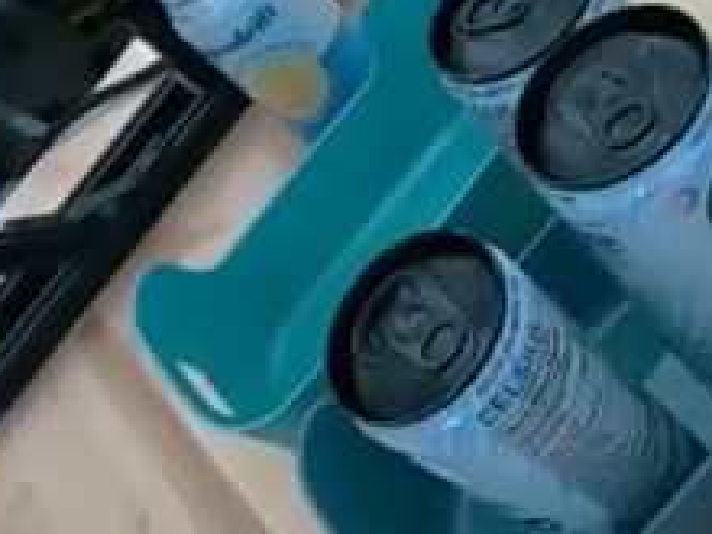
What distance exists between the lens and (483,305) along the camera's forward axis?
254 millimetres

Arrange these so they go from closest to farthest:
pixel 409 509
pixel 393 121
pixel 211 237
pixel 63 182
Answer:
pixel 409 509 < pixel 393 121 < pixel 211 237 < pixel 63 182

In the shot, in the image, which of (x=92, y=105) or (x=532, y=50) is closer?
(x=532, y=50)

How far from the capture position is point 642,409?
0.963 ft

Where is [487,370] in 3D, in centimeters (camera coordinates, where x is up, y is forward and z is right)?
(-2.4, 24.2, 3.1)

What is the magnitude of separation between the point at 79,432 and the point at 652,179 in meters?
0.46

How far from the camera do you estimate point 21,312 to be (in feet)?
2.34

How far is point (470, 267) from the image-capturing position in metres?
0.26

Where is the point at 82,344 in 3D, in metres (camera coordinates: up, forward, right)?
(-0.049, 0.676, -0.164)

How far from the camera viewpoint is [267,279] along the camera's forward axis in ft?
1.76

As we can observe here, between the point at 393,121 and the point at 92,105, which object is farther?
the point at 92,105

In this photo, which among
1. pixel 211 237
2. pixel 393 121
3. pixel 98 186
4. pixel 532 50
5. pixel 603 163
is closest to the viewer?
pixel 603 163

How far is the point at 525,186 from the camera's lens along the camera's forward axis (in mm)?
410

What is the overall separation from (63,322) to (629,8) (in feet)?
1.64

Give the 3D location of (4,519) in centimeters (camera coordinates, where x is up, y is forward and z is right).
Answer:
(-14.8, 63.4, -20.1)

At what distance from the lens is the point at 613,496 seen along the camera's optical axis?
11.37 inches

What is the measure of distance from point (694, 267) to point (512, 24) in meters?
0.09

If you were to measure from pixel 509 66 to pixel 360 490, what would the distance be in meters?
0.17

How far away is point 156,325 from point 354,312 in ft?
0.77

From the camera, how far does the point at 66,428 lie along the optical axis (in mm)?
639

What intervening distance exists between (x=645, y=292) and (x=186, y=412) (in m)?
0.35

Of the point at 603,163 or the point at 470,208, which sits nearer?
the point at 603,163

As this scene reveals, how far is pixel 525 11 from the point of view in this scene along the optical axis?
30.0 centimetres
